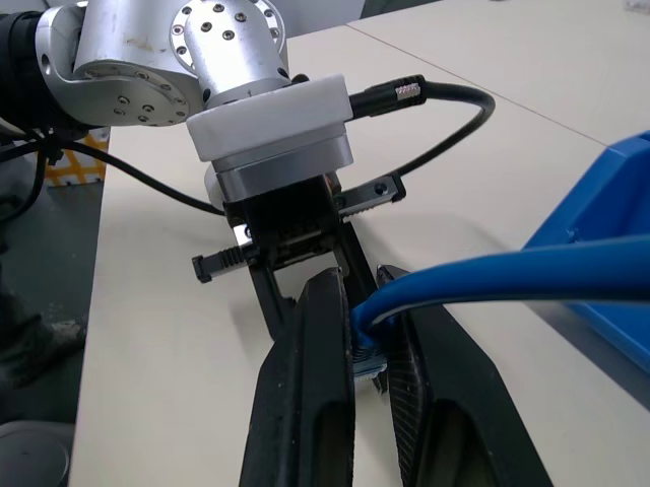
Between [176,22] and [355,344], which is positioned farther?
[176,22]

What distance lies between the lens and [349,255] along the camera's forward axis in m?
0.172

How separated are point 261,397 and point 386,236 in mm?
209

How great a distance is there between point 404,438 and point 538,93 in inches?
16.47

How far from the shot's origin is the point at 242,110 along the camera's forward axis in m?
0.119

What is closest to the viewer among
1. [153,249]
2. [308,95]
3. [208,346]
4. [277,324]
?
[308,95]

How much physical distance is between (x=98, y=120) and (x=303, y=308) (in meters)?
0.195

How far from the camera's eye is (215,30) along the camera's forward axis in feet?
0.557

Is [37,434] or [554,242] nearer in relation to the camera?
[554,242]

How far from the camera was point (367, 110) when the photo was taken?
146 millimetres

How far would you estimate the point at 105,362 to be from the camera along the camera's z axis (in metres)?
0.219

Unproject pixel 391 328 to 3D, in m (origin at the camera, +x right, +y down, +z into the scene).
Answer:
(0.014, 0.016, 0.077)

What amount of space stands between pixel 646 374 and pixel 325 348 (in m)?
0.181

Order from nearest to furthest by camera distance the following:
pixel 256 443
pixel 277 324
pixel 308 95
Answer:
pixel 256 443 < pixel 308 95 < pixel 277 324

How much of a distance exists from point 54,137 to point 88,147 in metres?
0.023

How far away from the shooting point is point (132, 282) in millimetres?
265

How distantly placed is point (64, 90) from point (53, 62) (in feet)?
0.043

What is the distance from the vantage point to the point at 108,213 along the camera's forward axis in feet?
1.079

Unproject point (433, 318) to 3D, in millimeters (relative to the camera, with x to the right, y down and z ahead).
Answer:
(20, 14, 72)

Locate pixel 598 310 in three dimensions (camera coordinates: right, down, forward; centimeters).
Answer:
(11.3, 2.7, 15.9)

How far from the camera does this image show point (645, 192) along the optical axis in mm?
193

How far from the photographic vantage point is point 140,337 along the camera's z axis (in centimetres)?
22.9
